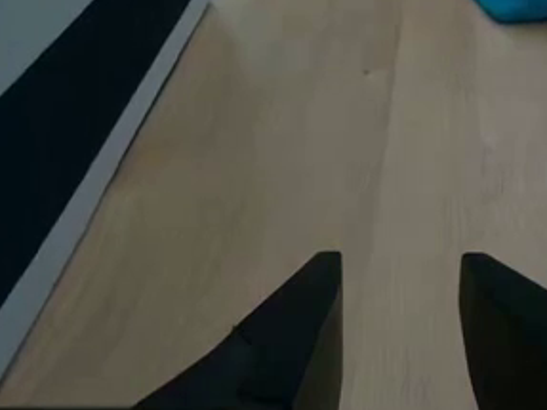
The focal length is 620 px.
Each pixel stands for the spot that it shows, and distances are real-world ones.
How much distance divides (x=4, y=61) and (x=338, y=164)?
0.138m

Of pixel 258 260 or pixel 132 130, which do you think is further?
pixel 132 130

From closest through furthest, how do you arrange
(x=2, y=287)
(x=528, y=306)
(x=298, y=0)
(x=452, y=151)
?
(x=528, y=306)
(x=2, y=287)
(x=452, y=151)
(x=298, y=0)

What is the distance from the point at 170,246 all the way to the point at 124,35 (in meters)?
0.099

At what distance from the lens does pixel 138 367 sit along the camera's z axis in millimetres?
220

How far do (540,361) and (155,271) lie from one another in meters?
0.197

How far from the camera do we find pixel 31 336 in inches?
9.42

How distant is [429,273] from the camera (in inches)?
8.81

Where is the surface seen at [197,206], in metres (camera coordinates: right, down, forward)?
(-0.032, 0.001, 0.273)

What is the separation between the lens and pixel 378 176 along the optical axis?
26.5 cm

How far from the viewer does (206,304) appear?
0.234 meters

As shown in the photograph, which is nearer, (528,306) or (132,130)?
(528,306)

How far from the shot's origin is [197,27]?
15.35 inches

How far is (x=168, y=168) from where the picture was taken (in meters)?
0.295

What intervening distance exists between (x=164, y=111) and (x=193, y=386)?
10.93 inches

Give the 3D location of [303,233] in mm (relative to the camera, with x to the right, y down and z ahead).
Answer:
(13, 11, 250)

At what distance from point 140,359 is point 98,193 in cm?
8.9

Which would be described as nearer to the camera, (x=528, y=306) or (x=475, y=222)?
(x=528, y=306)

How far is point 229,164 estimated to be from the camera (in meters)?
0.289

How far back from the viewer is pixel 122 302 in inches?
9.56

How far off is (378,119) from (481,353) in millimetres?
212

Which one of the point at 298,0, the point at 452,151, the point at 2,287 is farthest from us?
the point at 298,0

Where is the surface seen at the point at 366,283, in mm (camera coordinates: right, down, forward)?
(35, 29, 226)
